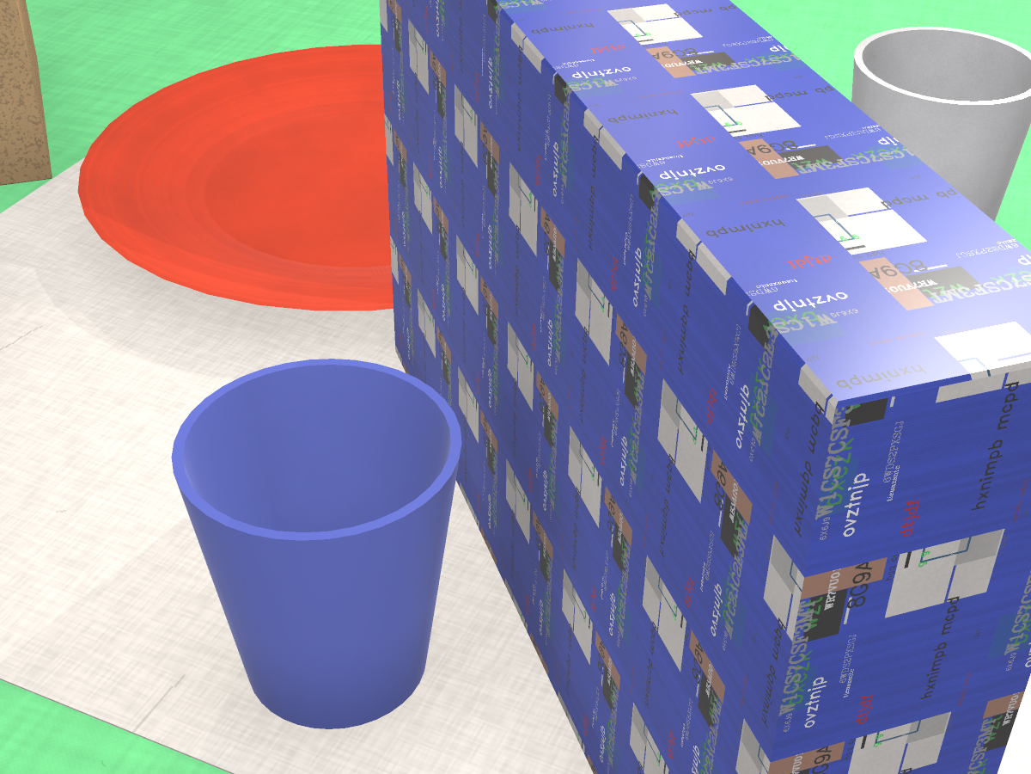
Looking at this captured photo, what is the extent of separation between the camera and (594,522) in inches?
14.24

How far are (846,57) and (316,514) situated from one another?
50.2 cm

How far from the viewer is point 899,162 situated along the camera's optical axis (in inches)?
11.63

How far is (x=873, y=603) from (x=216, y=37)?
0.657m

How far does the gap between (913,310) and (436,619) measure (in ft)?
0.795

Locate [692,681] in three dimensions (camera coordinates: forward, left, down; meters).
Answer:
(0.315, -0.039, 0.065)

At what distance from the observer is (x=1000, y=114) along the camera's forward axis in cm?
51.9

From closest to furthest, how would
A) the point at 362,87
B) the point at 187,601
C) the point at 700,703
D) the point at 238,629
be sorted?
the point at 700,703
the point at 238,629
the point at 187,601
the point at 362,87

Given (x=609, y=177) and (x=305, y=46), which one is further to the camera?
(x=305, y=46)

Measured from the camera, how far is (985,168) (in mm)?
535

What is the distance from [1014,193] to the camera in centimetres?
68.7

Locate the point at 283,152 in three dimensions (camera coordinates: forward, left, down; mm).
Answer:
(701, 114, -115)

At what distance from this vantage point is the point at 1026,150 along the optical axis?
72.4 centimetres

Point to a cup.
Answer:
[324,470]

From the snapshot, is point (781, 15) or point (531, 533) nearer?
point (531, 533)

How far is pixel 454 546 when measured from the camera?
0.483m

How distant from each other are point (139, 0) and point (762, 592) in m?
0.713

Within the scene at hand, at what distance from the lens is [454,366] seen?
1.573ft
